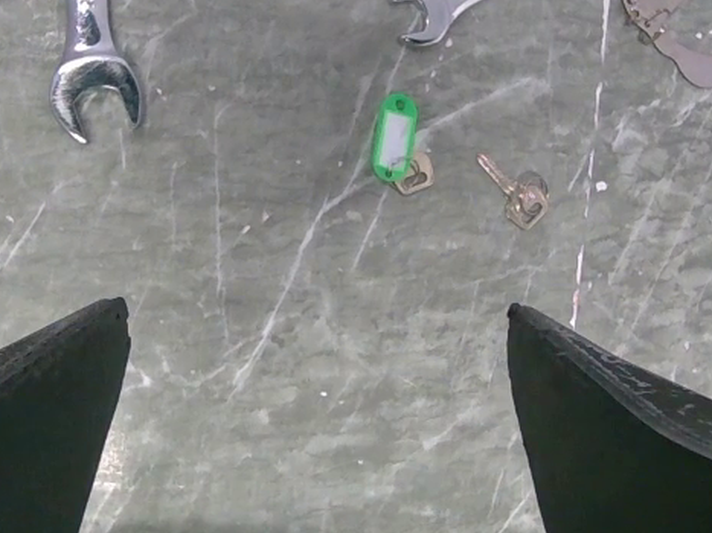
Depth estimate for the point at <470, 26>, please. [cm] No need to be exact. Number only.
38
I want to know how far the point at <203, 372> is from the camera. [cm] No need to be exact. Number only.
35
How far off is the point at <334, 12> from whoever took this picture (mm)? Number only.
354
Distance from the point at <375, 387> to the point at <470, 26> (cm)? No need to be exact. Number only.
21
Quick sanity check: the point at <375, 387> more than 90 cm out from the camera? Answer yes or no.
No.
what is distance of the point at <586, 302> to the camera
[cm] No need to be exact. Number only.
40
